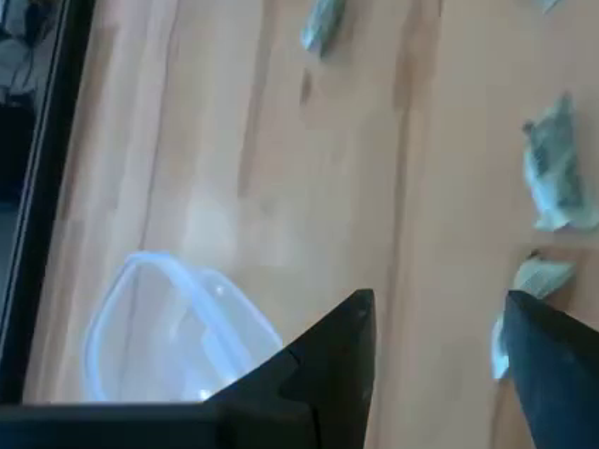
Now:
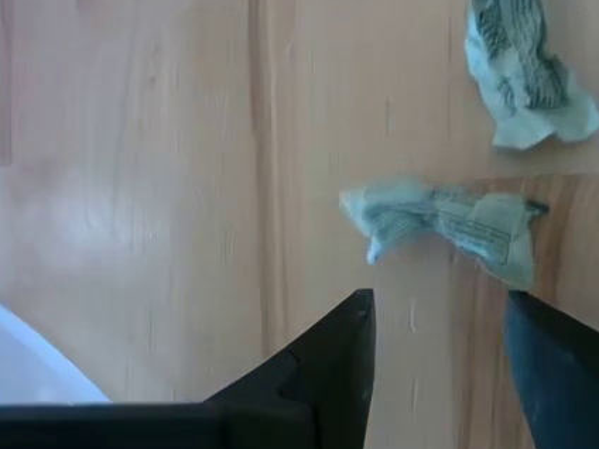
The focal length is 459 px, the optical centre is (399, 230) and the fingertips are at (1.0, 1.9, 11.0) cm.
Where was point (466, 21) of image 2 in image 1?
[524, 154]
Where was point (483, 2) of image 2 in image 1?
[535, 144]
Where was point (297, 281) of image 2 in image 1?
[410, 295]
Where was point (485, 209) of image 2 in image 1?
[524, 263]
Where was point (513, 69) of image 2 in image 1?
[550, 183]
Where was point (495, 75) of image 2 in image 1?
[540, 185]
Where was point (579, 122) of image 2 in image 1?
[587, 217]
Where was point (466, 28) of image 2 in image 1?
[524, 158]
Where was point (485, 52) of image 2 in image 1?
[534, 173]
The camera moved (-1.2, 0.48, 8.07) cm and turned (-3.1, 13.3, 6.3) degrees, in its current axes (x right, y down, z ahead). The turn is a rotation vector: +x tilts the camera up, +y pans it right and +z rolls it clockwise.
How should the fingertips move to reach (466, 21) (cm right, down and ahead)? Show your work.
In image 1: (524, 154)
Lens distortion: small
Without the rotation = (524, 154) rotated by (3.1, -13.3, -6.3) degrees = (405, 124)
Parallax in y = 124 - 21 = 103 px
Pixels from centre = 124 - 230 = -106 px
Depth = (focal length · move down - pixels from centre · move ahead) / parallax = (459 · 0.48 - (-106) · 8.07) / 103 = (220.32 - (-855.42)) / 103 = 1075.74 / 103 = 10.4 cm
Right of the camera = (x - centre x) · depth / focal length = (466 - 399) · 10.4 / 459 = 1.5 cm
Down from the camera = (y - centre y) · depth / focal length = (21 - 230) · 10.4 / 459 = -4.7 cm
From the fingertips = (right, down, depth) - fingertips = (1.5, -4.7, 10.4) - (1.0, 1.9, 11.0) = (0.5, -6.6, -0.6) cm
Between the fingers? no
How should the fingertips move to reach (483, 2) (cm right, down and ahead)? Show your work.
In image 1: (535, 144)
Lens distortion: small
Without the rotation = (535, 144) rotated by (3.1, -13.3, -6.3) degrees = (415, 113)
Parallax in y = 113 - 2 = 111 px
Pixels from centre = 113 - 230 = -117 px
Depth = (focal length · move down - pixels from centre · move ahead) / parallax = (459 · 0.48 - (-117) · 8.07) / 111 = (220.32 - (-944.19)) / 111 = 1164.51 / 111 = 10.5 cm
Right of the camera = (x - centre x) · depth / focal length = (483 - 399) · 10.5 / 459 = 1.9 cm
Down from the camera = (y - centre y) · depth / focal length = (2 - 230) · 10.5 / 459 = -5.2 cm
From the fingertips = (right, down, depth) - fingertips = (1.9, -5.2, 10.5) - (1.0, 1.9, 11.0) = (0.9, -7.1, -0.5) cm
Between the fingers? no
